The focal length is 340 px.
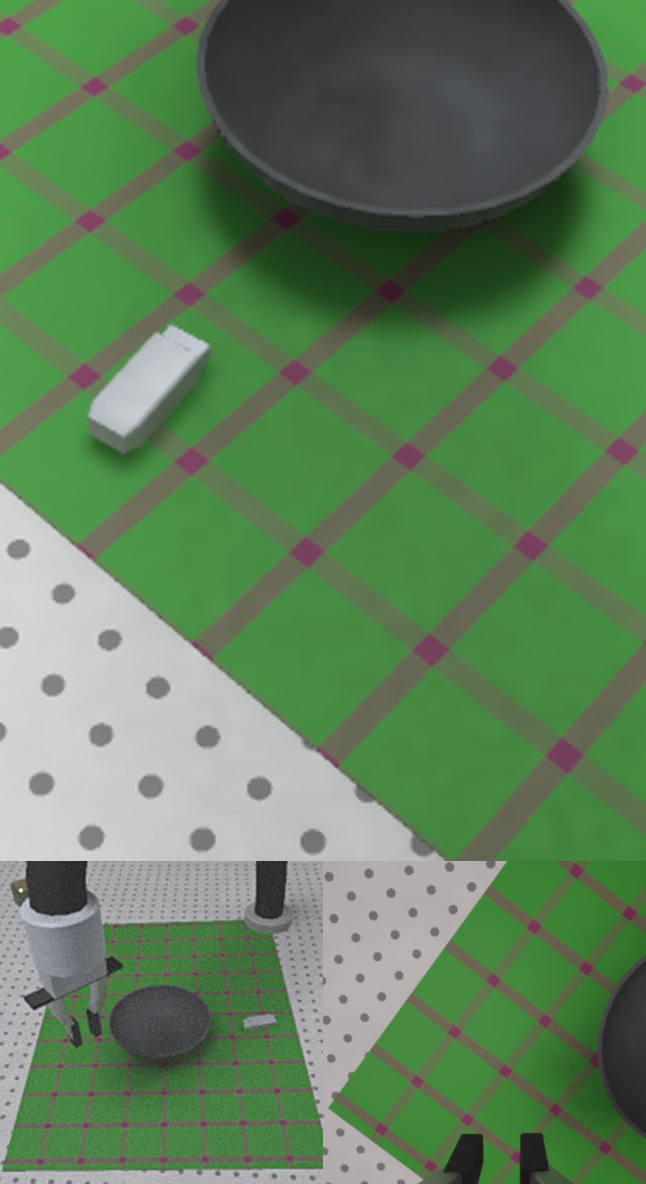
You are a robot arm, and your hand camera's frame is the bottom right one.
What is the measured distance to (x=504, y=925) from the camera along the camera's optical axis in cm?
26.0

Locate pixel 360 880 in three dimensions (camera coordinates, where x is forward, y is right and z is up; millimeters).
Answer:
(274, -92, 106)

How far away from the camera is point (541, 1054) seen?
0.262m

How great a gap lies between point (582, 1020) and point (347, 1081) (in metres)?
0.193

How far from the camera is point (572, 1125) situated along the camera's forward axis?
261mm

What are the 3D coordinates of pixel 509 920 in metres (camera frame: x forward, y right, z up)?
(0.260, 0.019, 0.076)

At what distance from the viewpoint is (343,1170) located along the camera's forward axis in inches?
11.43

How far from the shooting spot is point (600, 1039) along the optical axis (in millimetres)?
217

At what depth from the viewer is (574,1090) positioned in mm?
260

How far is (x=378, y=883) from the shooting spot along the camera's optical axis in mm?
272

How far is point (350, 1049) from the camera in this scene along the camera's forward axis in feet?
0.929

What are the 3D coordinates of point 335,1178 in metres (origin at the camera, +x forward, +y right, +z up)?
(0.292, -0.123, -0.130)

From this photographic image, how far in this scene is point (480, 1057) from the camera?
268mm
